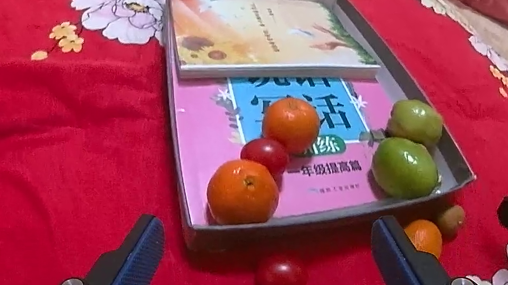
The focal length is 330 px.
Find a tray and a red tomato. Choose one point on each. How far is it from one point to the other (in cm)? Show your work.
Tray: at (329, 187), depth ≈ 22.8 cm
Red tomato: at (264, 151), depth ≈ 20.4 cm
Gap in the image plane ≈ 5.3 cm
Depth gap = 22.8 − 20.4 = 2.4 cm
Total distance = √(gap in the image plane² + depth gap²) = √(5.3² + 2.4²) = 5.8 cm
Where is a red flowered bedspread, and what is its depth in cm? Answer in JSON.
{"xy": [13, 144], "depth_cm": 19.0}
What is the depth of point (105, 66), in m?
0.24
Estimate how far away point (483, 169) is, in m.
0.28
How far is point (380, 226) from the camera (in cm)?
10.5
